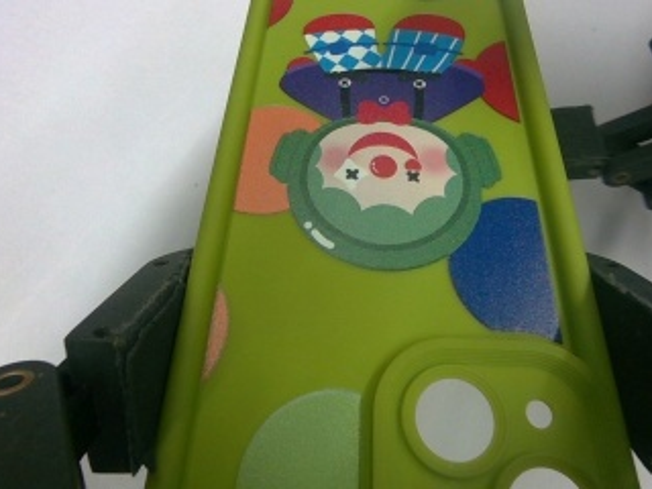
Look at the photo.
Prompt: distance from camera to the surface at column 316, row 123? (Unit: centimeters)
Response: Seen from the camera, the surface at column 316, row 123 lies at a depth of 8.8 cm.

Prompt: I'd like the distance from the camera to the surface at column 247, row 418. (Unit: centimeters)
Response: The depth of the surface at column 247, row 418 is 6.6 cm.

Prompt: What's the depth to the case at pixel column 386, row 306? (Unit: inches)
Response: The range from the camera to the case at pixel column 386, row 306 is 2.8 in.

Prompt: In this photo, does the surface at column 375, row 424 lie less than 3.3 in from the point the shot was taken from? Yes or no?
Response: Yes.

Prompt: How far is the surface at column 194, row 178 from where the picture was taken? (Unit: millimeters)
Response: Looking through the camera, the surface at column 194, row 178 is about 199 mm away.

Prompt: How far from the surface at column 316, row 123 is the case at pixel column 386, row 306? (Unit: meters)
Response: The case at pixel column 386, row 306 and the surface at column 316, row 123 sit about 0.040 m from each other.

